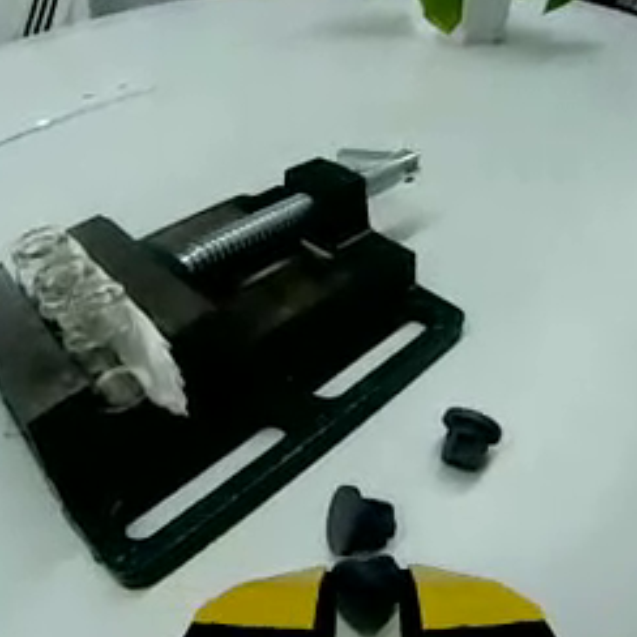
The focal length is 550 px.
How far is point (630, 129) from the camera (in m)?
0.431
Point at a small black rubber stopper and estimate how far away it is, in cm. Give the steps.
Pixel: (356, 520)
Endpoints: (327, 520), (395, 520)
Apparent size = 395 − 327 = 68 px
Real size ≈ 1.7 cm
Distance from the camera = focal length × real size / apparent size = 550 × 1.7 / 68 = 13.8 cm
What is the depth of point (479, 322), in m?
0.215
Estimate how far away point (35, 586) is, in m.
0.122
